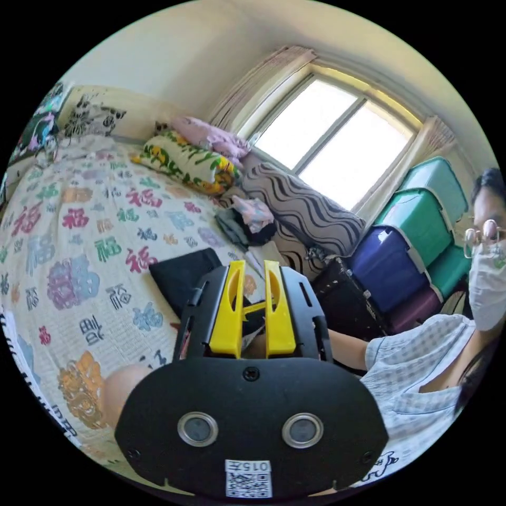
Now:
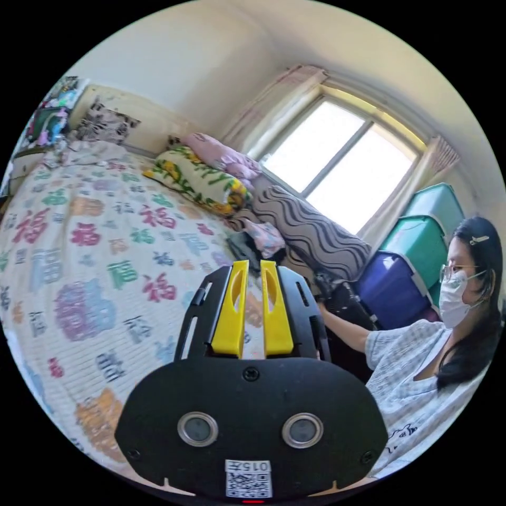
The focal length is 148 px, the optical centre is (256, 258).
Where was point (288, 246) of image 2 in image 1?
[278, 222]
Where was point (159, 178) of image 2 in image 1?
[147, 163]
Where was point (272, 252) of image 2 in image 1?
[260, 226]
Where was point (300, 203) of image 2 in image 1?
[290, 179]
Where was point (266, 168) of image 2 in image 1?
[256, 146]
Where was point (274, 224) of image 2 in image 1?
[263, 200]
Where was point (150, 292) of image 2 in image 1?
[132, 264]
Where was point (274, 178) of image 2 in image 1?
[264, 155]
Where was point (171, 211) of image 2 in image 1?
[157, 191]
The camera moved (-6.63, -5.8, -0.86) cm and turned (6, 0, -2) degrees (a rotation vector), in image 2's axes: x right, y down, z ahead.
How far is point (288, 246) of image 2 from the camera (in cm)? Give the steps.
Same point in image 1: (278, 222)
Lens distortion: small
With the camera's turn undone = (278, 222) rotated by (-6, 0, 2) degrees = (279, 239)
Parallax in x = 279 - 288 = -9 px, too small to triangulate
Depth by eye: about 104.4 cm
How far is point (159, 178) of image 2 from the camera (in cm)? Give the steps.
Same point in image 1: (147, 163)
Lens distortion: too large to triangulate
Depth by eye: about 86.1 cm
